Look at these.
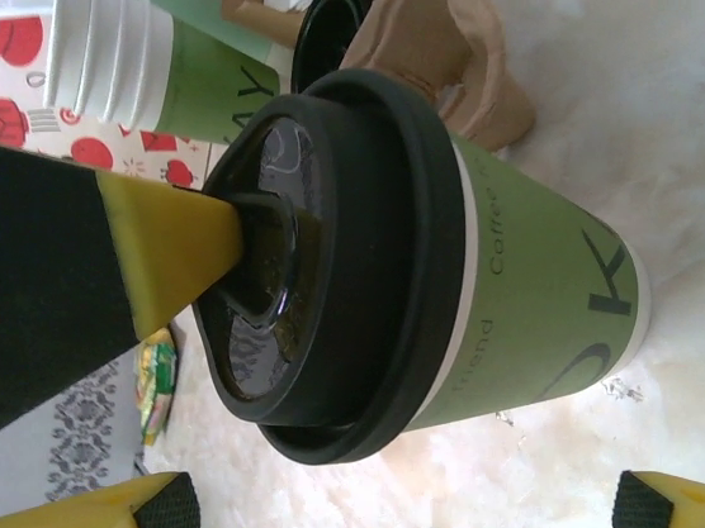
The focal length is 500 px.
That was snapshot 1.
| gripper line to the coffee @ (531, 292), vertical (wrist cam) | up by 31 millimetres |
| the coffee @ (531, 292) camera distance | 103 millimetres |
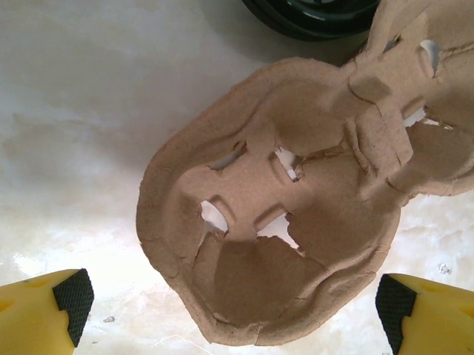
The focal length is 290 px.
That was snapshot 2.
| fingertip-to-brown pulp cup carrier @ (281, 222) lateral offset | right by 27 millimetres |
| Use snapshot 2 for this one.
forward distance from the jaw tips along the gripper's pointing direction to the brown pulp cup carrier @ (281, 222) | 68 millimetres |
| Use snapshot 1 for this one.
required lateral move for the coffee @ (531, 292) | right |
